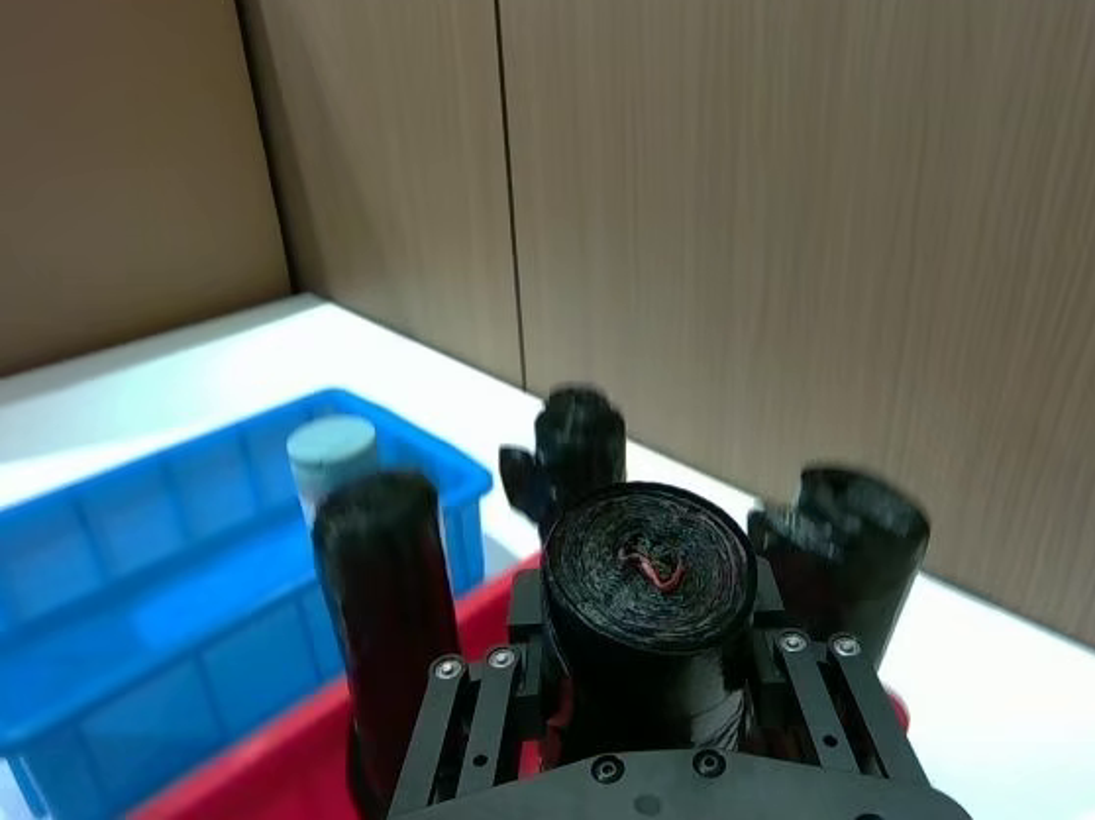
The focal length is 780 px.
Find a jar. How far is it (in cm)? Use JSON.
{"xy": [332, 461], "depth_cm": 42.9}
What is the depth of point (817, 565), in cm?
25.0
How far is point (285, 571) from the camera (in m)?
0.467
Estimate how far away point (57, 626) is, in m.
0.423
